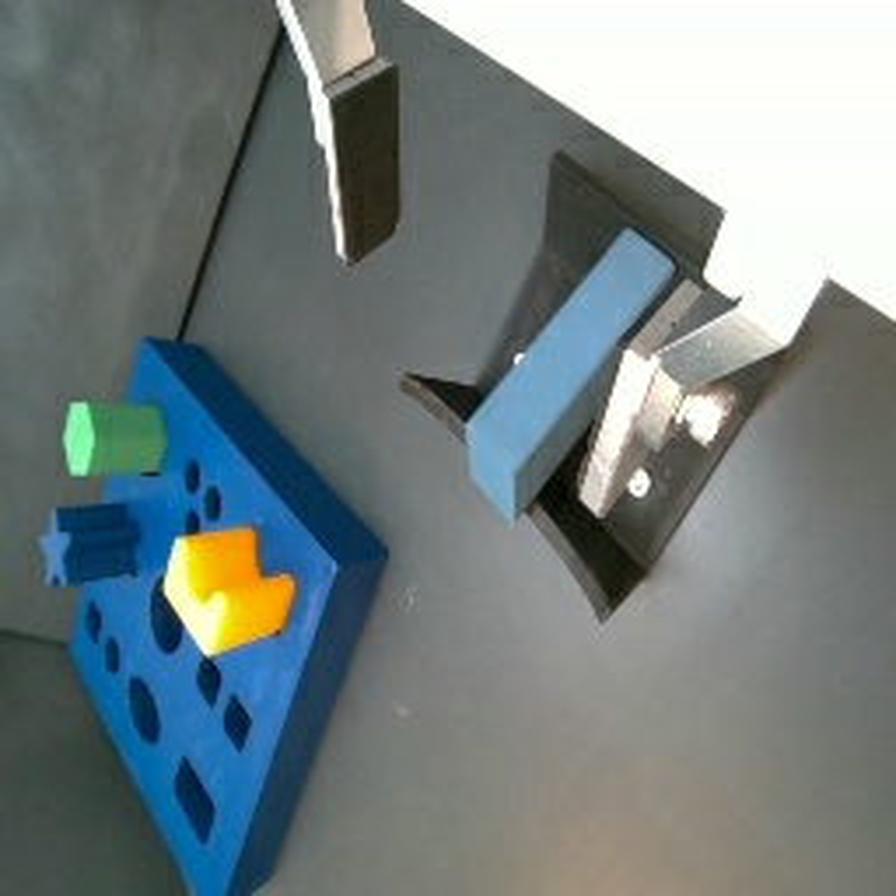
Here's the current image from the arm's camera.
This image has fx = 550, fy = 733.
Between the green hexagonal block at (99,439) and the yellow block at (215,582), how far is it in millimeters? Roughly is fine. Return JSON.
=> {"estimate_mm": 119}
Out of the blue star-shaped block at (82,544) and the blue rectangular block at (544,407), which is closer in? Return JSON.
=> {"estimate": "blue rectangular block"}
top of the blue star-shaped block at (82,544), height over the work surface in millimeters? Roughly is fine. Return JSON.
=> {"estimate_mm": 100}
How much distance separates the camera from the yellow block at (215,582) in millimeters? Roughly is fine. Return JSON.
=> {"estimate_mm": 318}
